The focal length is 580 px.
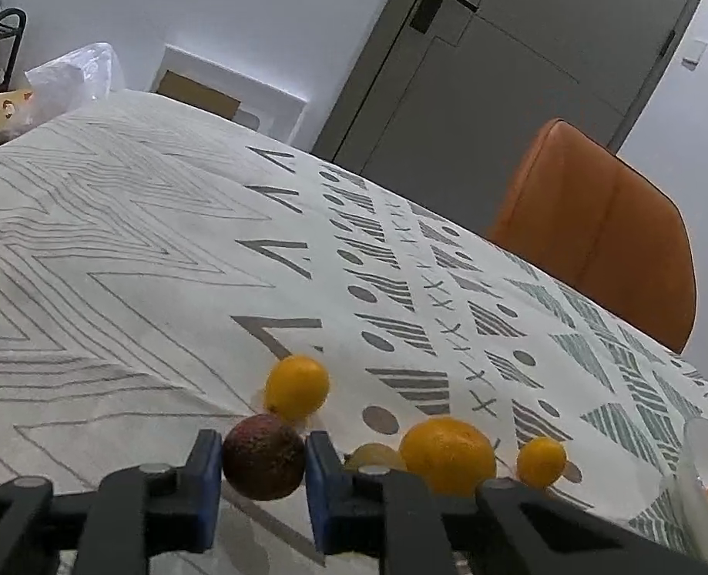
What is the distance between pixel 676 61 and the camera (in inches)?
61.12

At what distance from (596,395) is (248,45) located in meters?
1.474

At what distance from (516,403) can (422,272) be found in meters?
0.122

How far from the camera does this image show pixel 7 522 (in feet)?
0.225

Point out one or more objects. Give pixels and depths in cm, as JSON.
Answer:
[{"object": "worktop", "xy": [3, 289], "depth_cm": 18.5}]

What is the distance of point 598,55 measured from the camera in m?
1.593

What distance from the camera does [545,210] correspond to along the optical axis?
30.22 inches

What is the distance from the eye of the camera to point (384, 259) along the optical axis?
1.255 ft

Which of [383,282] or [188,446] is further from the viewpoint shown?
[383,282]

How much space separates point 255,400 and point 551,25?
1711 millimetres

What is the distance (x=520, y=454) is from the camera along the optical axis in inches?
10.29

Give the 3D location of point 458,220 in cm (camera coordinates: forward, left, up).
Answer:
(183.5, -34.2, 21.6)

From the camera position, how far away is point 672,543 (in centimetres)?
27.5

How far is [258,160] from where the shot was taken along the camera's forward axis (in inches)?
17.20

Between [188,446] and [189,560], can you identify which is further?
[188,446]

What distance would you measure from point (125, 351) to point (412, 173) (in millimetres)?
1627

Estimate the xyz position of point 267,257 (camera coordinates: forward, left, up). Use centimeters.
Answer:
(30.7, 4.6, 1.6)

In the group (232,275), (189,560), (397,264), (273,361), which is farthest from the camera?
(397,264)
